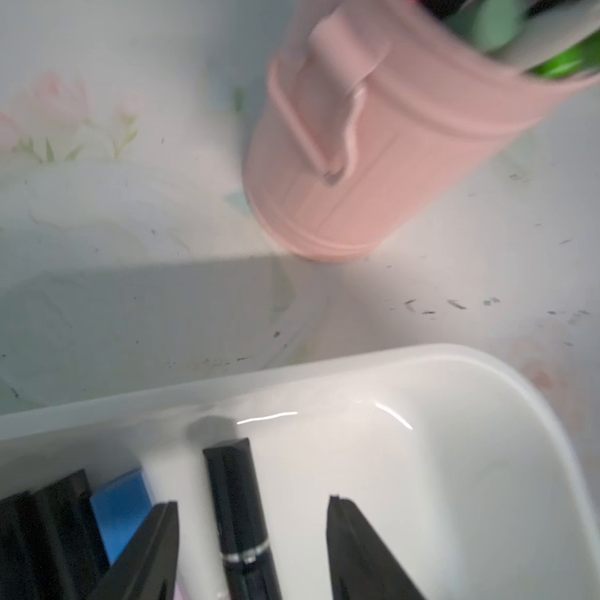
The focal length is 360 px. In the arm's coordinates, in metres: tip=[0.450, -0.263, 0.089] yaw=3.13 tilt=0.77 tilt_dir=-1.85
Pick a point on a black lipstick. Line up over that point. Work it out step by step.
Black lipstick: pixel (239, 515)
Going straight down, the gripper lands at: (218, 471)
Error right in the image: about 0.008 m
Error up in the image: about -0.015 m
Image right, in the arm's axes = (cos(yaw), sin(yaw)) = (cos(3.13), sin(3.13)) = (-1.000, 0.012)
Image up, in the arm's axes = (-sin(yaw), cos(yaw)) = (-0.012, -1.000)
Move = error right * image right + error up * image up = 0.008 * (-1.000, 0.012) + (-0.015) * (-0.012, -1.000) = (-0.008, 0.015) m
Target = tip + move = (0.450, -0.263) + (-0.008, 0.015) = (0.442, -0.248) m
Distance to move = sqrt((-0.008)^2 + 0.015^2) = 0.017 m
Already lined up (within 0.02 m)? 0.017 < 0.02, so yes
